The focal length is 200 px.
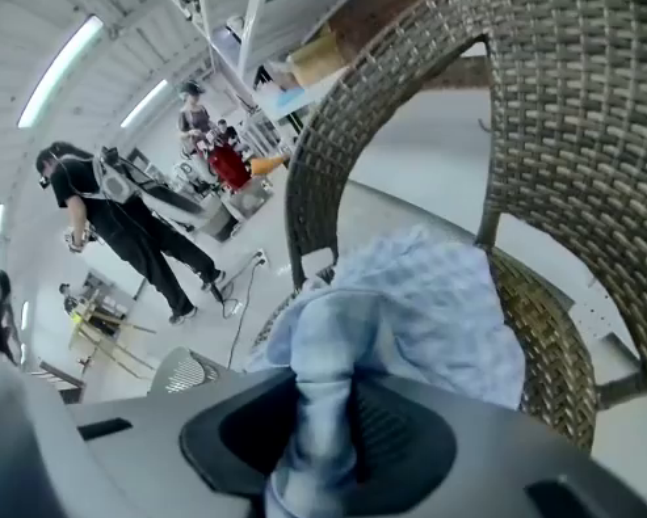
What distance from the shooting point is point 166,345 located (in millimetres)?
1316

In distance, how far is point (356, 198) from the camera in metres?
1.13

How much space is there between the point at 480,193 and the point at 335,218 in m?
0.52

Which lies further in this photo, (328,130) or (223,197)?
(223,197)

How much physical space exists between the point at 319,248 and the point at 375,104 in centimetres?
20.6

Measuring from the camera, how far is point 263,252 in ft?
4.15

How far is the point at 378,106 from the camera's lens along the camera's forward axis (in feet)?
0.63

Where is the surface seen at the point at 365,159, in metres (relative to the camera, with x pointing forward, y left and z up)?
(0.998, -0.225, 0.539)

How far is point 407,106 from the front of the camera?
1.05m

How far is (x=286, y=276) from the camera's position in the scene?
3.312ft

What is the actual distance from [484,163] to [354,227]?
2.024ft

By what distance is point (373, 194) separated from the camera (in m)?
1.06

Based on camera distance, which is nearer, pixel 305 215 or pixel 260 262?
pixel 305 215

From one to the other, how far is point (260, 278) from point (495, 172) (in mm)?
1135

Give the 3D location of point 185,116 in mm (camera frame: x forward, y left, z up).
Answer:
(1590, 1443, 1539)

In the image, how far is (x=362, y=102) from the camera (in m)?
0.20

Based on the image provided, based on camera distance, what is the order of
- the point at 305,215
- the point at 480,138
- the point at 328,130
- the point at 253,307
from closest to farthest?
the point at 328,130 < the point at 305,215 < the point at 480,138 < the point at 253,307

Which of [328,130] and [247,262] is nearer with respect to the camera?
[328,130]

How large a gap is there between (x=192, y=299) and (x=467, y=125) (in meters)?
2.26

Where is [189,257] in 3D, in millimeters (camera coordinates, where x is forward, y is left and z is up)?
(1315, 1005, 21)

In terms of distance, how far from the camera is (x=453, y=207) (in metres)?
0.53

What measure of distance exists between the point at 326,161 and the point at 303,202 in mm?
62

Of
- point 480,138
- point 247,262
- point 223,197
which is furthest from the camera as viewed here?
point 223,197
